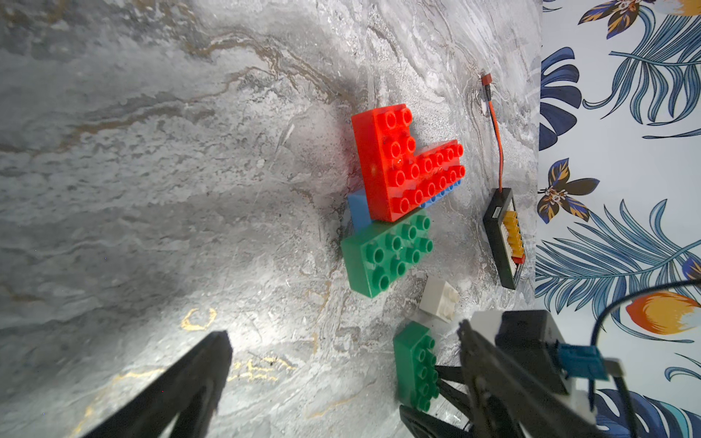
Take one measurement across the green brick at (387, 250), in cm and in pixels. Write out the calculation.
True size ≈ 6.5 cm
Edges: (348, 274), (430, 225)
Size in the image = √((430 - 348)² + (274 - 225)²) = 96 px
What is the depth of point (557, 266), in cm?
56.2
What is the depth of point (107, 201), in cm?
9.5
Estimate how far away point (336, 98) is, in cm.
16.5
